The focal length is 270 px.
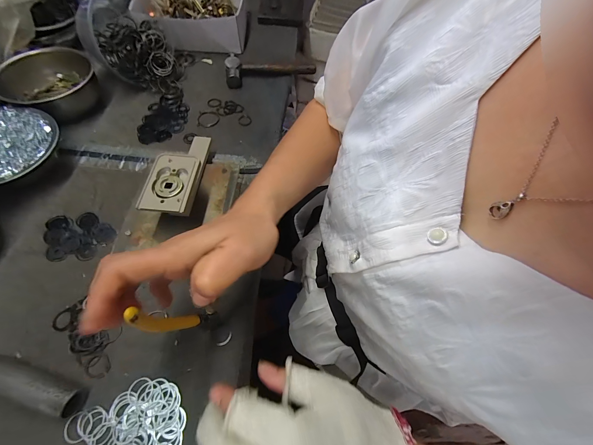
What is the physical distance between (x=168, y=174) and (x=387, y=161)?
23.4 centimetres

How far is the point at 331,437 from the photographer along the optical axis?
18.0cm

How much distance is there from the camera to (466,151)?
0.18 metres

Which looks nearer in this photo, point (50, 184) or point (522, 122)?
point (522, 122)

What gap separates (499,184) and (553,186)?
0.03m

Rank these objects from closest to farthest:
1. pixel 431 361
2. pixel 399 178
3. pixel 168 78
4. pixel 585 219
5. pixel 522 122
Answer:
pixel 585 219
pixel 522 122
pixel 431 361
pixel 399 178
pixel 168 78

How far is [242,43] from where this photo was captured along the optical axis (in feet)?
1.71

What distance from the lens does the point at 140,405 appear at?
0.24m

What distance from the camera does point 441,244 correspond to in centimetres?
18.5

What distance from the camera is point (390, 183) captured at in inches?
8.41

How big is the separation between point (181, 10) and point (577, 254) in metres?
0.70

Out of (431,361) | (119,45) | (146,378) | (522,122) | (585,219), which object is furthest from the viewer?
(119,45)

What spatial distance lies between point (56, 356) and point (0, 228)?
17.8cm

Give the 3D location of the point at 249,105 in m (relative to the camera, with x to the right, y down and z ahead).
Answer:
(-0.080, -0.198, 0.457)

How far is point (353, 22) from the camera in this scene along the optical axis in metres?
0.27

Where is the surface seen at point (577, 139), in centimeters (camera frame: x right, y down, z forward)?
(14.5, -4.2, 13.9)

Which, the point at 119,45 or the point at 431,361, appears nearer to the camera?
the point at 431,361

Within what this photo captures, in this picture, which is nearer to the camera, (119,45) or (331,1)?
(119,45)

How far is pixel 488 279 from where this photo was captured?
0.15 meters

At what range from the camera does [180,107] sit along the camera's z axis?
0.44 meters

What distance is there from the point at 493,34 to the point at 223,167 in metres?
0.30

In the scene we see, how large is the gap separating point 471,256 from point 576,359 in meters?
0.07

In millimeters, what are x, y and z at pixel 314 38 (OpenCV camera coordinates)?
(56, -564, 831)
